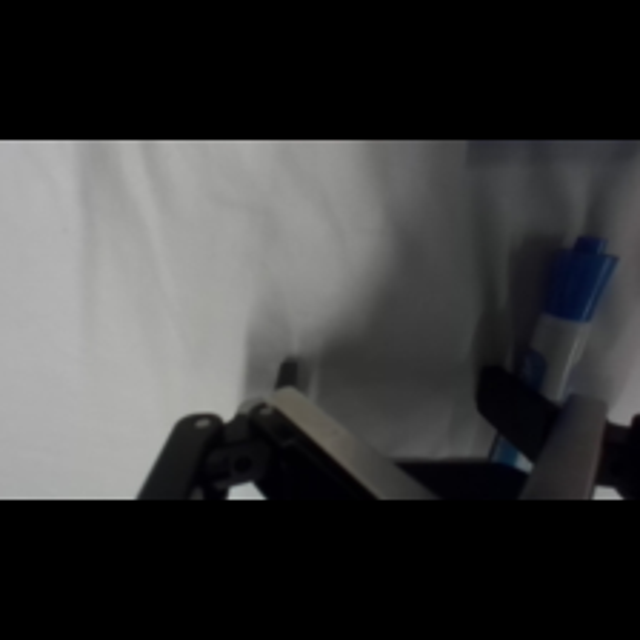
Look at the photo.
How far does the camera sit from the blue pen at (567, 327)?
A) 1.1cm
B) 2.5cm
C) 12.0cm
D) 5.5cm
C
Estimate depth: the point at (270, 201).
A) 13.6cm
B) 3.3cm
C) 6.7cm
A
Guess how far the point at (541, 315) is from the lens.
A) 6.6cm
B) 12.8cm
B
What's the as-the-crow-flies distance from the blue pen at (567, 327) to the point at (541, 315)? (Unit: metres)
0.010m
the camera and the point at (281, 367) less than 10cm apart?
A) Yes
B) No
B
